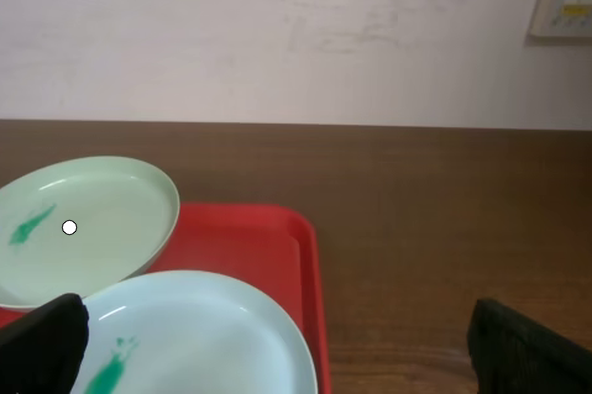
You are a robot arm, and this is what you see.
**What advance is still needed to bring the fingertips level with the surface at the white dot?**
about 9.8 inches

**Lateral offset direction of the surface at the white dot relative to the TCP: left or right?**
left

